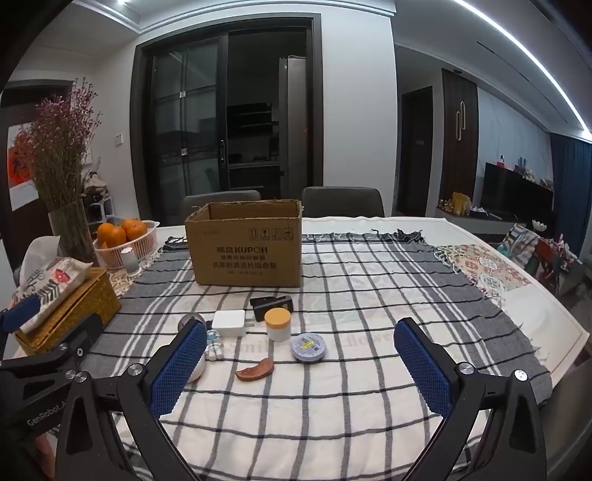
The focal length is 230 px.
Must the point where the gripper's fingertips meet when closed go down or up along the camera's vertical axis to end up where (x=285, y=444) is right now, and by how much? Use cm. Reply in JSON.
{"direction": "down", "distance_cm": 17.5}

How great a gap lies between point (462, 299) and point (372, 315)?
227 mm

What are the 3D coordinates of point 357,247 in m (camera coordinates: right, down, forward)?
(0.166, -0.021, 0.645)

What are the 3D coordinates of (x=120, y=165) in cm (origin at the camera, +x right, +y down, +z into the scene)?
(-152.4, -76.1, 138.8)

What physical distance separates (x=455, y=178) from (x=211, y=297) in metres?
3.144

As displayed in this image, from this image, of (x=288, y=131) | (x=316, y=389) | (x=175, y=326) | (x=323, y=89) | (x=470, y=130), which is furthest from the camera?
(x=470, y=130)

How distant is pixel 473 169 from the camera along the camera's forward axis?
228.7cm

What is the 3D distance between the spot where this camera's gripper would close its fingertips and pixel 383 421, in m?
0.207

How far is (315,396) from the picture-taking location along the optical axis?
0.250 m

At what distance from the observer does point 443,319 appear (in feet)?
1.171

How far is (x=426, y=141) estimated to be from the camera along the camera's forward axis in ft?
8.536

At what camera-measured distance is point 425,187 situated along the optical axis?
2.835 m

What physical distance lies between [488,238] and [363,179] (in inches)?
88.95

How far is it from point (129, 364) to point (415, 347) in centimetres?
39.5

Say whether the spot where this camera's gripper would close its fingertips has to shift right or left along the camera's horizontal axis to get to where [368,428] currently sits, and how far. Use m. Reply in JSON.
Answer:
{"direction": "right", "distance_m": 0.079}

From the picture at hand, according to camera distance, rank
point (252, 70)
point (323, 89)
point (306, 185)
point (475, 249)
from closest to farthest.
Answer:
point (475, 249)
point (323, 89)
point (306, 185)
point (252, 70)

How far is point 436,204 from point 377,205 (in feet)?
7.383

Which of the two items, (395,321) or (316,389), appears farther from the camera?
(395,321)

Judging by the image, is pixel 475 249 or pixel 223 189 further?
pixel 223 189

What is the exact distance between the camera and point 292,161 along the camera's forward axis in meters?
1.768

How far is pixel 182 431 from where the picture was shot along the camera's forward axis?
0.610 ft

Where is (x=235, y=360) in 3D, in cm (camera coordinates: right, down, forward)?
(-9.4, 15.5, 30.1)

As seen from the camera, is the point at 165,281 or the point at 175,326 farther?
the point at 165,281

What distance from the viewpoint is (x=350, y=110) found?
1.400 m

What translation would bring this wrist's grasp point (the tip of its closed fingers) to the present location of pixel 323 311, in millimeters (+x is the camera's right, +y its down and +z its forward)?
(43, 66, 274)

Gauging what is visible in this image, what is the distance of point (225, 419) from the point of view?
0.214 metres

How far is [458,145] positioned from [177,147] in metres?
3.135
